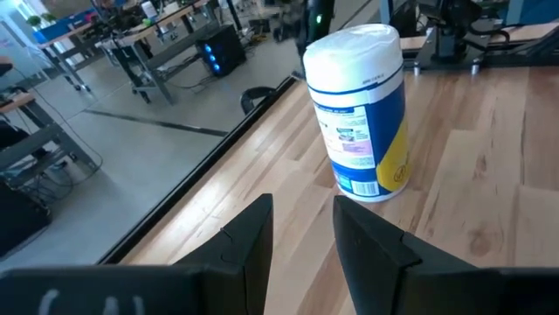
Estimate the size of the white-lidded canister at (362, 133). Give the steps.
True size ≈ 22.6 cm
Edge pixels: (348, 28), (372, 201)
Size in the image = √((372 − 348)² + (201 − 28)²) = 175 px
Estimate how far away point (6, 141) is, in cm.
265.8
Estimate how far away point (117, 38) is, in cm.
359.6
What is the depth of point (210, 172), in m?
0.603
